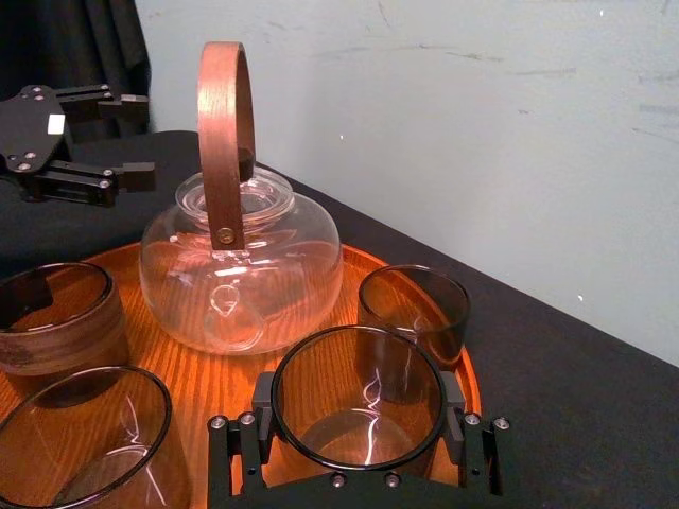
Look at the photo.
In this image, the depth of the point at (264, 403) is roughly 16 cm.
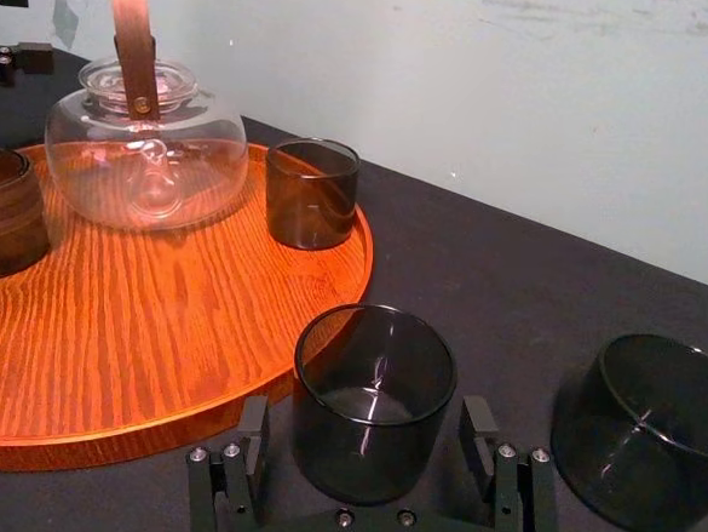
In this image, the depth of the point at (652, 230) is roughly 38 cm.
